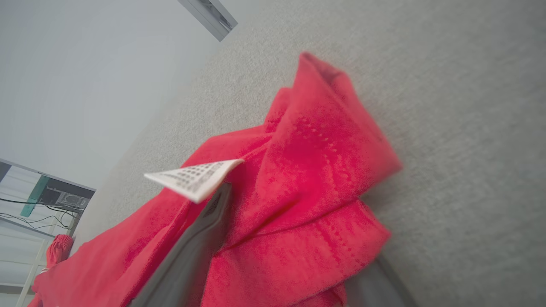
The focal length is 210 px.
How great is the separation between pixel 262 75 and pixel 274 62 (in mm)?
14

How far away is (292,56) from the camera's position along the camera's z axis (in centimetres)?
15.0

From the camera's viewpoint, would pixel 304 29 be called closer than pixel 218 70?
Yes

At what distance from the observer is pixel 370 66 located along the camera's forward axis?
104 mm

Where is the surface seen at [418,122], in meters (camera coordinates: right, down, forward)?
(0.057, -0.012, 0.081)

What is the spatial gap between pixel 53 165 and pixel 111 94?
18.42 inches

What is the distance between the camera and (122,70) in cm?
60.1

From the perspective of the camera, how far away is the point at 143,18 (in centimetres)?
51.5

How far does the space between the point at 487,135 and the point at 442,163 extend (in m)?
0.02

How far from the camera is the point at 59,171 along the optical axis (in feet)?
2.73

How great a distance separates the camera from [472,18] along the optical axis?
82 mm

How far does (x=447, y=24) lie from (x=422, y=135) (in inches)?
2.15

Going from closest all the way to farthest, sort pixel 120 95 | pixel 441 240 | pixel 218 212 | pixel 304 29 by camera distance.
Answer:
pixel 441 240
pixel 218 212
pixel 304 29
pixel 120 95

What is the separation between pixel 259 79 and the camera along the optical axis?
0.17 meters

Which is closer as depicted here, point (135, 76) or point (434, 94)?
point (434, 94)

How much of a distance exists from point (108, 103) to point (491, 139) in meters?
0.87

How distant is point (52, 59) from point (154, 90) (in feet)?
0.87

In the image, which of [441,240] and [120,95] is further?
[120,95]

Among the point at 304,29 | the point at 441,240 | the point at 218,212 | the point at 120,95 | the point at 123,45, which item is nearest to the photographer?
the point at 441,240

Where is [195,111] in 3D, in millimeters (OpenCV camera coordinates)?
(-84, -45, 229)

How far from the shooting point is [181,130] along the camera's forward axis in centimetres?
23.5

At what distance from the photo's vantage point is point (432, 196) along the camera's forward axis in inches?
2.67

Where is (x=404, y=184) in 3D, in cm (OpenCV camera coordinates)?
(4.8, 1.2, 7.5)
